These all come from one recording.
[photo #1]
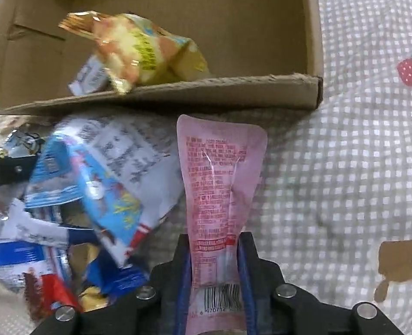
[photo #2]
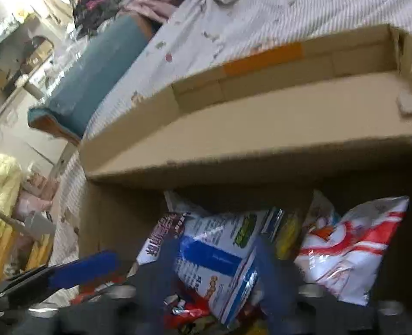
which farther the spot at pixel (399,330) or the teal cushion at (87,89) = The teal cushion at (87,89).
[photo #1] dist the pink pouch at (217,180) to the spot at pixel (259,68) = 11 cm.
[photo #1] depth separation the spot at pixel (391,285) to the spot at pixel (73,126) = 4 cm.
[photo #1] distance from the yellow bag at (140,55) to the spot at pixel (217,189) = 7 cm.
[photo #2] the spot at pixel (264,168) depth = 16 cm.
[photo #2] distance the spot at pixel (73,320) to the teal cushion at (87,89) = 55 cm.
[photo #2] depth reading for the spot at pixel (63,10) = 227 cm.
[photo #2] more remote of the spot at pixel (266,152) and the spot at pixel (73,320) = The spot at pixel (266,152).
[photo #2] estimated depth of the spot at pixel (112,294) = 8 cm.
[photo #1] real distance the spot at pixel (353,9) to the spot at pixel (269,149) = 15 cm.
